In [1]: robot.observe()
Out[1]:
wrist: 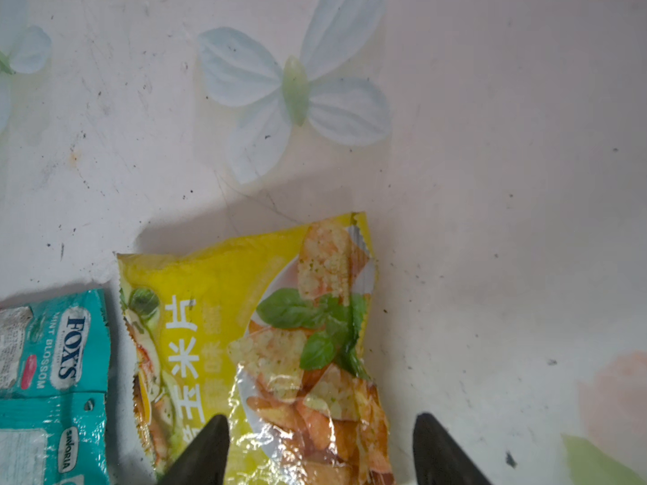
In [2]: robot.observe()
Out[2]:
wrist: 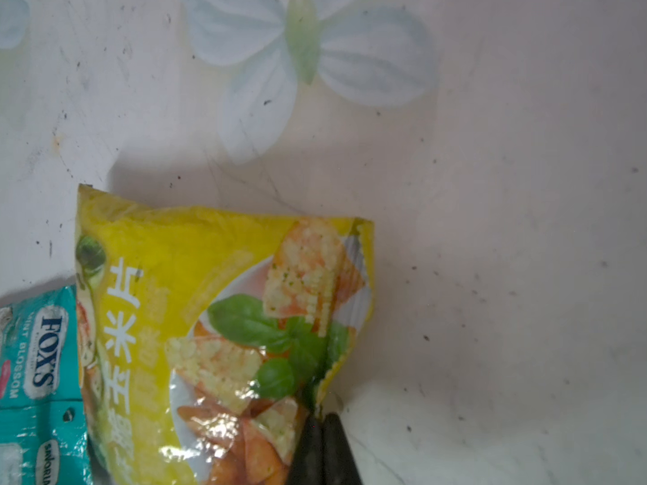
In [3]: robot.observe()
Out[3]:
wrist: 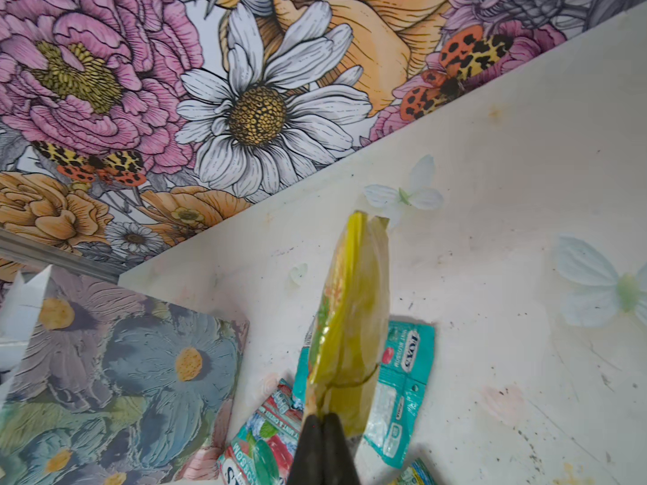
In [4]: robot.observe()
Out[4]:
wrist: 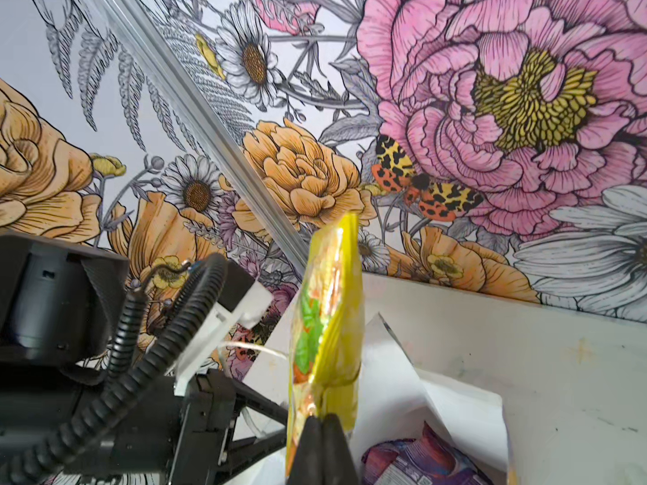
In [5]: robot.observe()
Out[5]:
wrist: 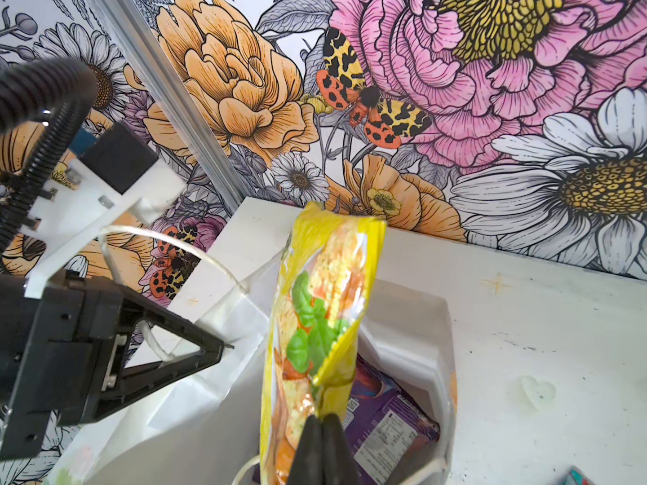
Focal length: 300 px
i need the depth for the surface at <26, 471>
Roughly 43.7 cm.
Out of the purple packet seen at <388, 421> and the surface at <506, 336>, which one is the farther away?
The surface at <506, 336> lies farther out.
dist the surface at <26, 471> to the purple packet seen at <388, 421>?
55.1 cm or so.
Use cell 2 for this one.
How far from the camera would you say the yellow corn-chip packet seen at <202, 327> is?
Its depth is about 8.8 cm.
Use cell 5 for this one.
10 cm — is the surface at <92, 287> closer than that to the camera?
Nope.
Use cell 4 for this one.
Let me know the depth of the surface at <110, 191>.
Around 44.9 cm.
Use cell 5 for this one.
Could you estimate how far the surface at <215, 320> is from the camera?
I'd say 21.3 cm.
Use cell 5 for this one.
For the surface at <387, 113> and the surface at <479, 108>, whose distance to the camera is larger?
The surface at <387, 113>, it's more distant.
